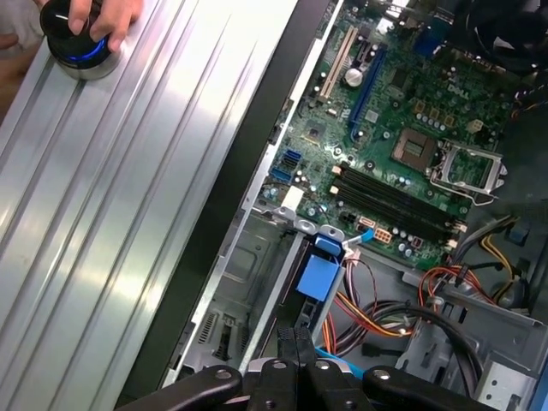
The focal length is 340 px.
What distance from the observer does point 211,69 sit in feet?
1.256

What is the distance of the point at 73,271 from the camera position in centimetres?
36.7

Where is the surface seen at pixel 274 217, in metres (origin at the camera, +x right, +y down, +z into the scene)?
(0.000, 0.005, 0.262)

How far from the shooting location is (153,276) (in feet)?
1.222

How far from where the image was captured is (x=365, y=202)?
1.199 feet

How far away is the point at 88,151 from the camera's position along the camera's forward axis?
371mm

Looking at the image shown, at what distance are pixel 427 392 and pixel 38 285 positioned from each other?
40.2cm

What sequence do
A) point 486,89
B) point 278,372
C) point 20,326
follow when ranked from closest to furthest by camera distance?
point 278,372 → point 20,326 → point 486,89

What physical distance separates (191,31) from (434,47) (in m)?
0.276

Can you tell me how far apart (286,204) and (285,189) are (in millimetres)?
63

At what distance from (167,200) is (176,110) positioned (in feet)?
0.333

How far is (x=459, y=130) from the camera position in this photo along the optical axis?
14.99 inches

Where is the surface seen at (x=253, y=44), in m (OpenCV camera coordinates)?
(-0.023, -0.190, 0.387)

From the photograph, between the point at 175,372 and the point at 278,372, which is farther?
the point at 175,372

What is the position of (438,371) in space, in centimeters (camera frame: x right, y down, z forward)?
(16.0, 15.7, 32.6)

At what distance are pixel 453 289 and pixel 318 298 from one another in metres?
0.193

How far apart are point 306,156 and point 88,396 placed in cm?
35.3

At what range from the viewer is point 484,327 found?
28.8cm

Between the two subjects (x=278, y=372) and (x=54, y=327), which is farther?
(x=54, y=327)

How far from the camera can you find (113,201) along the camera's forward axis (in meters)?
0.372

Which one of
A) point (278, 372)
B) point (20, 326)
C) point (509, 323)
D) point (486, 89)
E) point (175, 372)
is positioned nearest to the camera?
point (278, 372)

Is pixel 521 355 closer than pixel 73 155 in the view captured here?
Yes

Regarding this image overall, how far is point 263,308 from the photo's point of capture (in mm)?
228
